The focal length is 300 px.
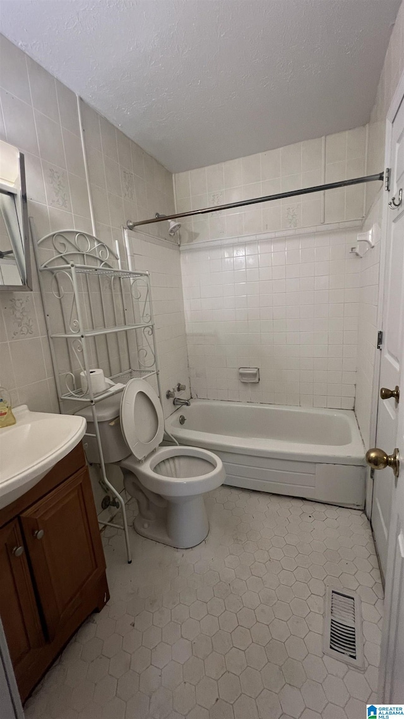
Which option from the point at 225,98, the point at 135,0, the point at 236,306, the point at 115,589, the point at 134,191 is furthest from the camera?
the point at 236,306

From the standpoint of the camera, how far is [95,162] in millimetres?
1684

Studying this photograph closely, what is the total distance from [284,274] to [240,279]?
354mm

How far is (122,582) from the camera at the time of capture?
4.62ft

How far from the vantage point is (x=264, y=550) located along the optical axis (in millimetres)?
1542

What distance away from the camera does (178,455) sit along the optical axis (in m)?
1.80

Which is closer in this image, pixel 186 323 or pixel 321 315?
pixel 321 315

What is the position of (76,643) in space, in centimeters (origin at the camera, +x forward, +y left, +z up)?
(116, 50, -112)

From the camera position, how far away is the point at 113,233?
185cm

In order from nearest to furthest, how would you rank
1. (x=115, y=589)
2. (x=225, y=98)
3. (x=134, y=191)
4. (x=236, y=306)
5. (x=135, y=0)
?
(x=135, y=0)
(x=115, y=589)
(x=225, y=98)
(x=134, y=191)
(x=236, y=306)

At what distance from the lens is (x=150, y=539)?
5.42ft

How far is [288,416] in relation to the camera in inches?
96.7

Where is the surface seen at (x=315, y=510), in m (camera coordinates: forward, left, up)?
(1.81, -0.69, -0.92)

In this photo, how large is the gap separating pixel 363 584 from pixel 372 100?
2.54 metres

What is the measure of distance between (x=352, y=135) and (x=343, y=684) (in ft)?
9.31

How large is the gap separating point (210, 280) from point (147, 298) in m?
0.68

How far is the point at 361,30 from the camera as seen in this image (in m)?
1.26

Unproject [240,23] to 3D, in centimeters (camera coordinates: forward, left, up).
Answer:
(120, -16, 137)

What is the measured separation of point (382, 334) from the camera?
1.36 m

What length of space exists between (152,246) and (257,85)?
3.65 feet

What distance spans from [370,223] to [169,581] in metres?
2.21

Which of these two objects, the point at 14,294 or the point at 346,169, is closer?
the point at 14,294
